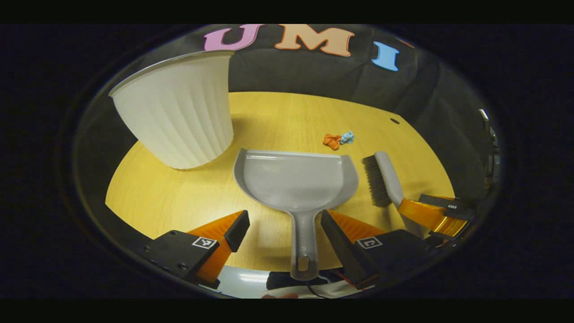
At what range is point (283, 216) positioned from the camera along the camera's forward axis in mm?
183

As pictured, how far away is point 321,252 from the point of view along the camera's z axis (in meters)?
0.144

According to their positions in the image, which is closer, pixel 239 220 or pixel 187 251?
pixel 187 251

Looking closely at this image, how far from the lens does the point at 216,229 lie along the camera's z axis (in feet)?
0.302

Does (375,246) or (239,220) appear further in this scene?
(239,220)

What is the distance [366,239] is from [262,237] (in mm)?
136

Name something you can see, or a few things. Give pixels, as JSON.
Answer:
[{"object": "grey small broom", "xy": [385, 177]}, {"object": "yellow wooden desktop", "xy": [278, 116]}, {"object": "white ribbed garbage bin", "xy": [179, 107]}, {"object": "grey dustpan", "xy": [296, 179]}]

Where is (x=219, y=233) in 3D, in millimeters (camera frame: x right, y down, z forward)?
(-51, 61, 86)

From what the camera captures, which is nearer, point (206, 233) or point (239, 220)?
point (206, 233)

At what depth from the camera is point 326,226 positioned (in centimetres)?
12.8

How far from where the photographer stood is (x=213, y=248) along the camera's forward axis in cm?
6.3

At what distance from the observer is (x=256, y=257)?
139 millimetres

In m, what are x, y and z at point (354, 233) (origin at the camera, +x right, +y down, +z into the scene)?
(0.051, 0.061, 0.087)

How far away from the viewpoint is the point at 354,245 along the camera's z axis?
0.229ft

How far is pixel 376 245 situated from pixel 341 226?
4.5 centimetres

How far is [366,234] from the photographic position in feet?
0.266

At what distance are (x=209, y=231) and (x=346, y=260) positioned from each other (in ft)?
0.340

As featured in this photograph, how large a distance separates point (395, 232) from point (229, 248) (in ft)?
0.408
